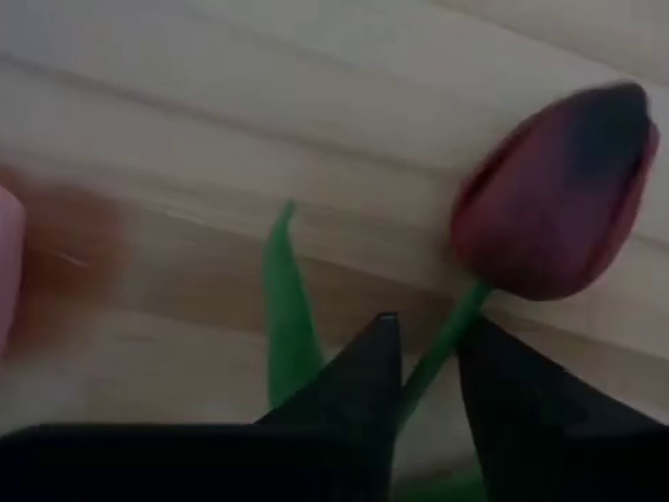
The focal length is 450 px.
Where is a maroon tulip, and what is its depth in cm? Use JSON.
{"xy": [547, 204], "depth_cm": 7.7}
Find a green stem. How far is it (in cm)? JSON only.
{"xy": [463, 314], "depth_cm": 10.2}
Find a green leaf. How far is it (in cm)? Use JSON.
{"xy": [293, 349], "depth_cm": 10.7}
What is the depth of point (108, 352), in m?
0.10
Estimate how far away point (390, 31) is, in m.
0.10
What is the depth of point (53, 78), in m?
0.10
